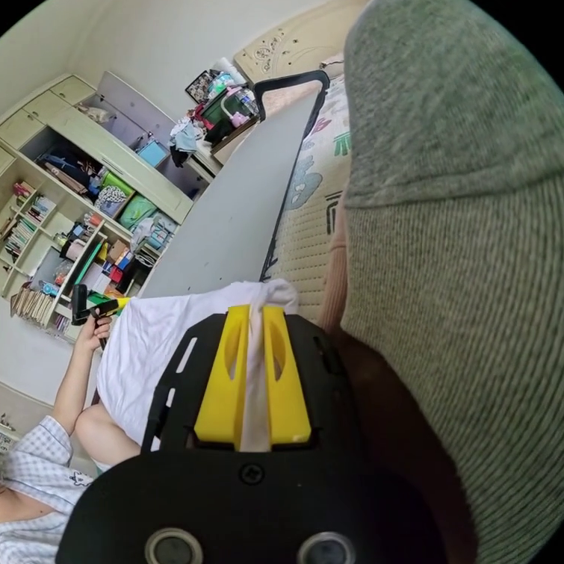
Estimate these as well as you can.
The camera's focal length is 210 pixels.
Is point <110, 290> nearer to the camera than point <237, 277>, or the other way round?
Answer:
point <237, 277>
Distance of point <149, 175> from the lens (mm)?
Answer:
~2175 mm
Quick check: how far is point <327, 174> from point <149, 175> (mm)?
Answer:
~2801 mm
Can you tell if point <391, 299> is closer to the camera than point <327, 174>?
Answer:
yes
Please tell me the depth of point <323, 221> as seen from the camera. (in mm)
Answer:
~249 mm
